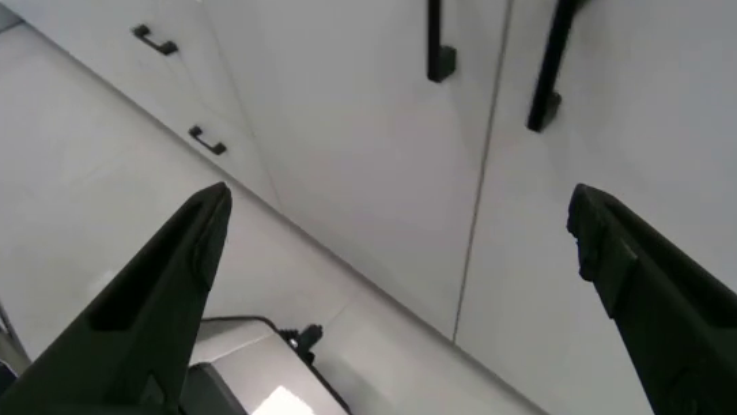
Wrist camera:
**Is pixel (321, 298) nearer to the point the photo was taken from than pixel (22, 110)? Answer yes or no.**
yes

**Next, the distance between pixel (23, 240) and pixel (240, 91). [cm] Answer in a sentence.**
The distance of pixel (23, 240) from pixel (240, 91) is about 77.5 centimetres.

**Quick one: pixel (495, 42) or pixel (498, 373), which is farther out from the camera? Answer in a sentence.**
From the camera's viewpoint, the farther of pixel (498, 373) and pixel (495, 42) is pixel (498, 373).

